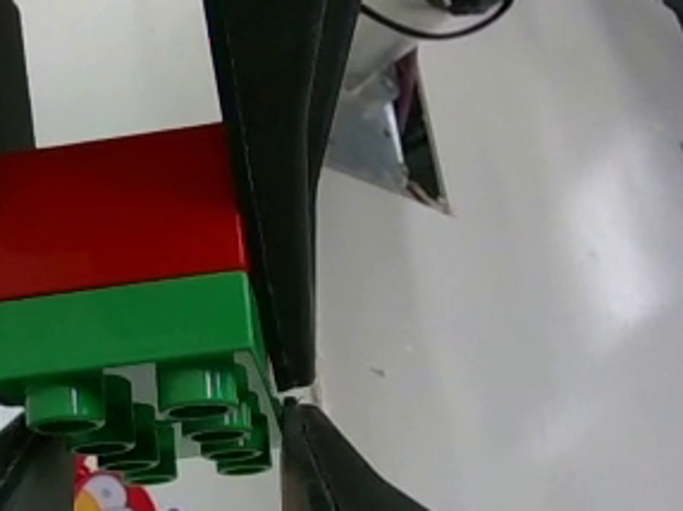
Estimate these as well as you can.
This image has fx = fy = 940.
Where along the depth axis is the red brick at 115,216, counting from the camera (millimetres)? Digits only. 107
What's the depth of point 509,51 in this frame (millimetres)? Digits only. 771
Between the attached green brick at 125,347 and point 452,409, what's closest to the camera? attached green brick at 125,347
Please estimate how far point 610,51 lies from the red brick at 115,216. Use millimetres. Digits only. 873
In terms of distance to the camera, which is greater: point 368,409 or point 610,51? point 610,51
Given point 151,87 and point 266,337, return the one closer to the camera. point 266,337
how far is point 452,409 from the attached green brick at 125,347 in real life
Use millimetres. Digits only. 433
